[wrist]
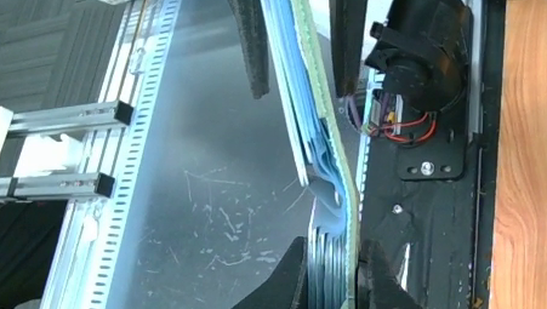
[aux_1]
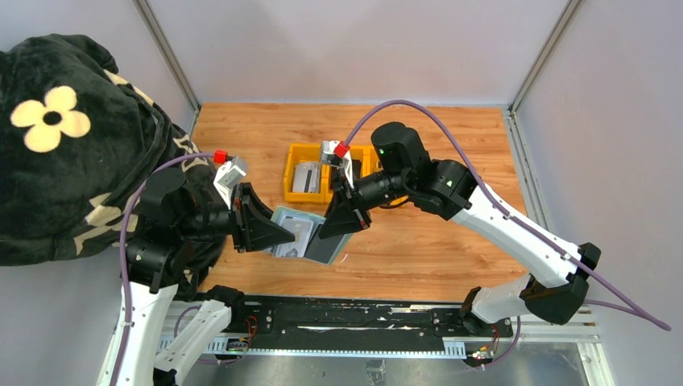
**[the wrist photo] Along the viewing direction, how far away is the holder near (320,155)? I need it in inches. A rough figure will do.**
4

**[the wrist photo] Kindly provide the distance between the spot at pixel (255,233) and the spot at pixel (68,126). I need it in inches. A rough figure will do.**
16

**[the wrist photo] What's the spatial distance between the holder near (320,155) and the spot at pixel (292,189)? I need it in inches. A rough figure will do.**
19

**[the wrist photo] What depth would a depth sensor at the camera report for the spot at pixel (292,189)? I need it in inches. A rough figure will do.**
24

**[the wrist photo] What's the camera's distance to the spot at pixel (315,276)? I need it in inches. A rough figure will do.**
5

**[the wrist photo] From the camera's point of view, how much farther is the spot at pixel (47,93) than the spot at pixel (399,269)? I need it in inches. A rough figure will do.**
81

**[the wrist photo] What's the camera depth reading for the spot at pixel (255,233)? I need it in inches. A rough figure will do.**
24

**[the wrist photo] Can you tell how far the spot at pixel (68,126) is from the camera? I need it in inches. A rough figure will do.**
34

